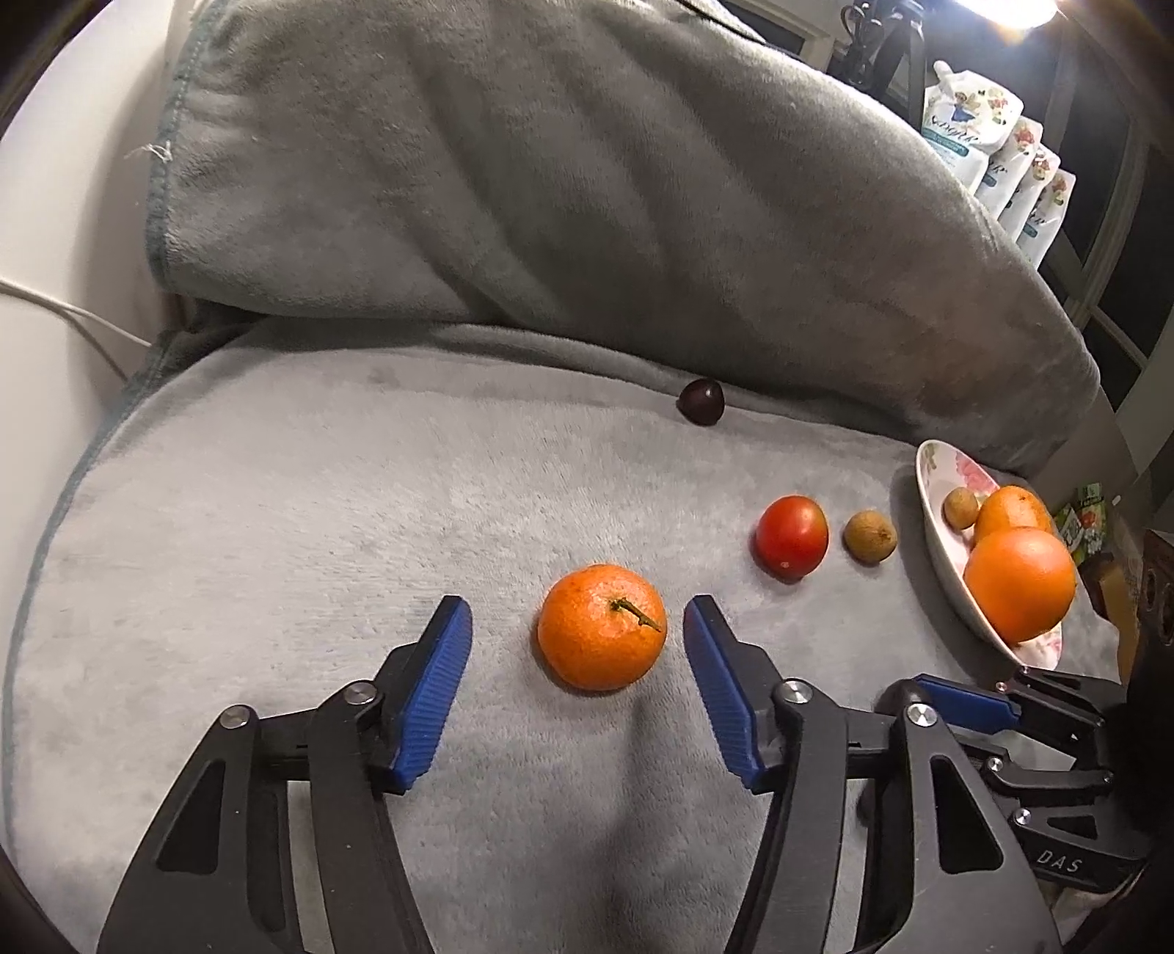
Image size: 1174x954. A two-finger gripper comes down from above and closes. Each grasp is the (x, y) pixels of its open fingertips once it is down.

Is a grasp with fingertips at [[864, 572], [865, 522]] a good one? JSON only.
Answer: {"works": true}

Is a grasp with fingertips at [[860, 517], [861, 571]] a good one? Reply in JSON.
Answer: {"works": true}

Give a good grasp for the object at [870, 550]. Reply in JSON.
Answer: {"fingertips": [[864, 594], [866, 506]]}

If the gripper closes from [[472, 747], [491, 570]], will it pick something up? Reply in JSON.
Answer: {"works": false, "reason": "misses"}

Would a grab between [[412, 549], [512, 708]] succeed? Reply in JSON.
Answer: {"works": false, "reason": "misses"}

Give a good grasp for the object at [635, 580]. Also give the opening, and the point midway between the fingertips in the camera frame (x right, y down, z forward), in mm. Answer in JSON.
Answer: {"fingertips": [[519, 575], [675, 691]], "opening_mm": 59, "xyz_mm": [5, 43, 129]}

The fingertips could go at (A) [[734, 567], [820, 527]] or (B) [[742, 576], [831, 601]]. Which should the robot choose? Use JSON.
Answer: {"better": "A", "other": "slips"}

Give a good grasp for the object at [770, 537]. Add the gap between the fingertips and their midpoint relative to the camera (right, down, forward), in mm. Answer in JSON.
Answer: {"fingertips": [[741, 500], [826, 592]], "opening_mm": 54, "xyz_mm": [86, 24, 175]}

